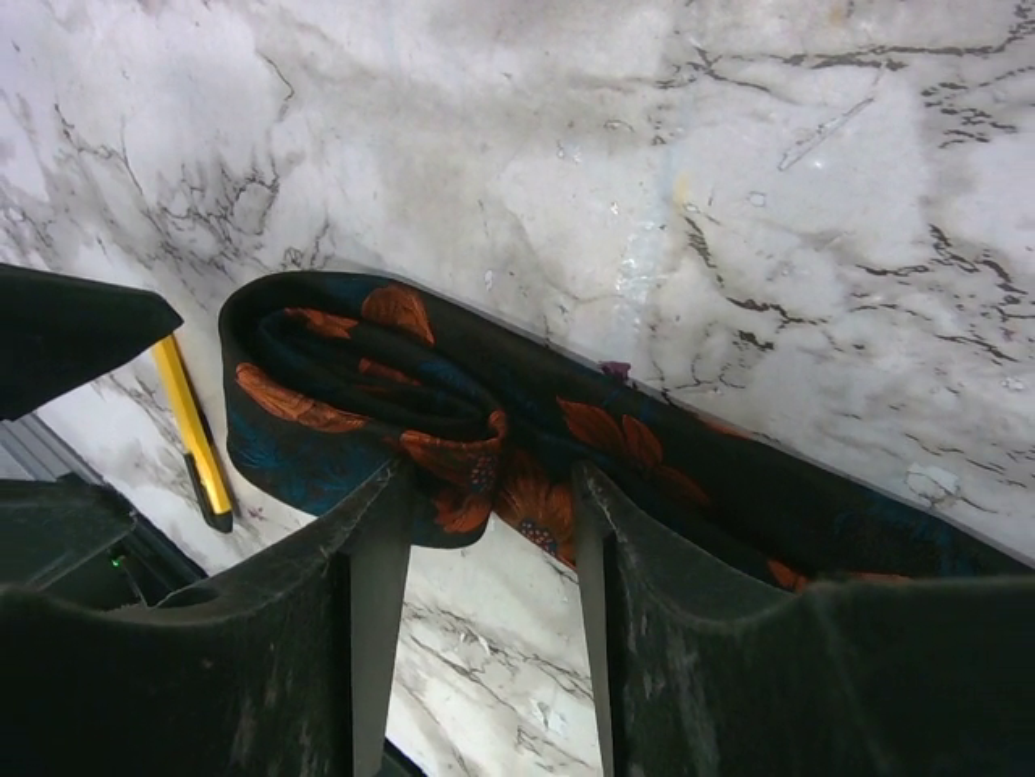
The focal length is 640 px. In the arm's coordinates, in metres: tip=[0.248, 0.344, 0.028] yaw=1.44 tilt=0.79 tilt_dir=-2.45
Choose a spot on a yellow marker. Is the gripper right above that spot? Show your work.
Yellow marker: pixel (202, 465)
Spot straight below the gripper: (497, 476)
Offset right in the image ≈ -0.171 m
Offset up in the image ≈ -0.051 m
Image right, in the arm's axes = (cos(yaw), sin(yaw)) = (cos(1.44), sin(1.44)) = (0.130, 0.991)
Image up, in the arm's axes = (-sin(yaw), cos(yaw)) = (-0.991, 0.130)
Move = offset right × image right + offset up × image up = -0.171 × (0.130, 0.991) + (-0.051) × (-0.991, 0.130) = (0.028, -0.176) m
New position = tip + move = (0.248, 0.344) + (0.028, -0.176) = (0.276, 0.168) m
Distance to move = √(0.028² + (-0.176)²) = 0.178 m
Lined up (within 0.02 m)? 0.178 ≥ 0.02, so no
